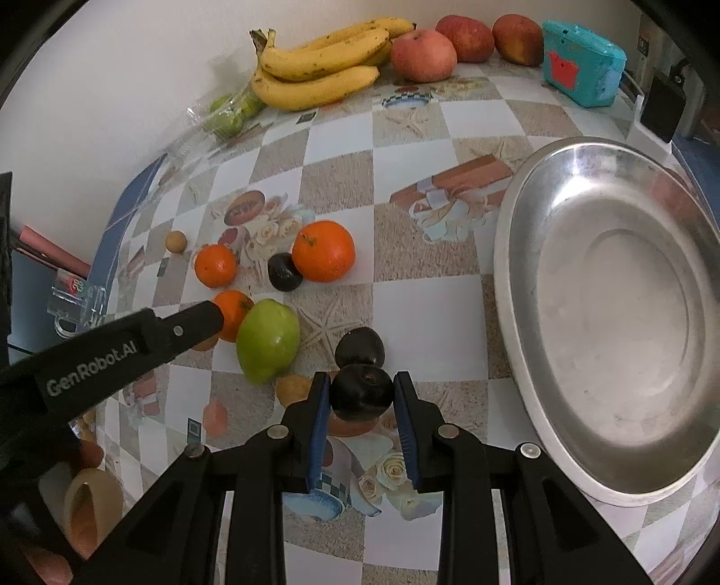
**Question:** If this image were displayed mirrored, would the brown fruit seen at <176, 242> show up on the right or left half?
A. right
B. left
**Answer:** A

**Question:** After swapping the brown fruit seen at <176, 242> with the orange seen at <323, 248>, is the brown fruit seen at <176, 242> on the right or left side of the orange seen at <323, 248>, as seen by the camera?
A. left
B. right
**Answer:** B

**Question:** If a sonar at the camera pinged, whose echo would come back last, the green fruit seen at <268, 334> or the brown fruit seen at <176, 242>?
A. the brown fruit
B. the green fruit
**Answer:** A

